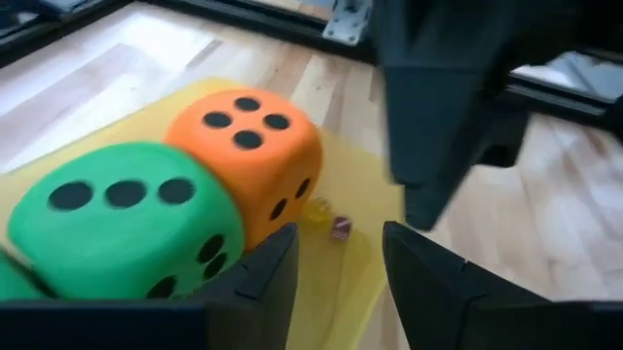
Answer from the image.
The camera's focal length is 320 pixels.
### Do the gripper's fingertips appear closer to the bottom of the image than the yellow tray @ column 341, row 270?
no

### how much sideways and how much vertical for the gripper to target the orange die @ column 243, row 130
left: 5.2 cm, up: 1.8 cm

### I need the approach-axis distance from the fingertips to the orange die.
around 8.6 cm

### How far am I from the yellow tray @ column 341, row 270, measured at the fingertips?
around 12.5 cm

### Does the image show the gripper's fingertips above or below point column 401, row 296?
above

